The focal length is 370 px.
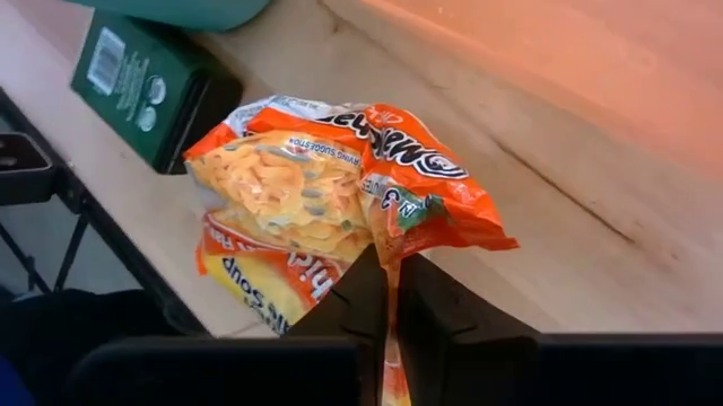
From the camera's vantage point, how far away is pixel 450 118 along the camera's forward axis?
0.483 ft

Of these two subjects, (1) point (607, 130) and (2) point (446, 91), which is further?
(2) point (446, 91)

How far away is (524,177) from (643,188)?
0.037 metres

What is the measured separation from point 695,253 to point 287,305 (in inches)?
5.29

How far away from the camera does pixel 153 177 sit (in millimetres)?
224

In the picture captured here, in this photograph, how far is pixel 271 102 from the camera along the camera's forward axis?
125mm

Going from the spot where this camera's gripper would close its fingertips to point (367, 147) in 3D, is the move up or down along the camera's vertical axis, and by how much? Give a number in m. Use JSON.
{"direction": "up", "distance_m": 0.034}

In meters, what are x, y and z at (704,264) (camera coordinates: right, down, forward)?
(0.112, 0.021, 0.118)

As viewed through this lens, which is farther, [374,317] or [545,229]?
[545,229]

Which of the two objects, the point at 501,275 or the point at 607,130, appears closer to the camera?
the point at 607,130

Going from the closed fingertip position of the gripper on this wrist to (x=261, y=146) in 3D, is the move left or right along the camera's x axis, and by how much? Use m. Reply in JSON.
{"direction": "left", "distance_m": 0.041}

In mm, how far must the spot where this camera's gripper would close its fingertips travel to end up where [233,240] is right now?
57

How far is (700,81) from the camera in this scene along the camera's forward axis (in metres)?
0.114

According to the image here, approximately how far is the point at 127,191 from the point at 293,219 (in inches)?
7.24

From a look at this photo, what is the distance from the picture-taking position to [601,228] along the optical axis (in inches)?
5.09

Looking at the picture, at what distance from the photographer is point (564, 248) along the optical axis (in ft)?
0.444

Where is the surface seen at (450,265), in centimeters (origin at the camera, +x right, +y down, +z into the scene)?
(3.8, 2.7, 15.4)

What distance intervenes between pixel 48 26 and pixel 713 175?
0.373 metres

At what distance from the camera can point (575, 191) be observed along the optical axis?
0.131 metres

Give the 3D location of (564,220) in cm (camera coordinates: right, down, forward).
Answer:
(7.5, 0.7, 13.4)

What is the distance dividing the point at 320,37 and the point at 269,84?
3.4cm

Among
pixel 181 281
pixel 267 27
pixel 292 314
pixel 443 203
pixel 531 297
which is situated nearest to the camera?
pixel 443 203

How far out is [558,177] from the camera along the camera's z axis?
133 millimetres

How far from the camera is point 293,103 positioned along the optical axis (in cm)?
12.5

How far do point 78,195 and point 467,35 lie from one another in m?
0.270

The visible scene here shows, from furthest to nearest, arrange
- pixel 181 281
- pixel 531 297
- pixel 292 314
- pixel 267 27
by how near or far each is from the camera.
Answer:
pixel 181 281 → pixel 267 27 → pixel 531 297 → pixel 292 314

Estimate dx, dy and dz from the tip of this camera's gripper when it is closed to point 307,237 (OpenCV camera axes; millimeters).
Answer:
(-26, -8, 0)
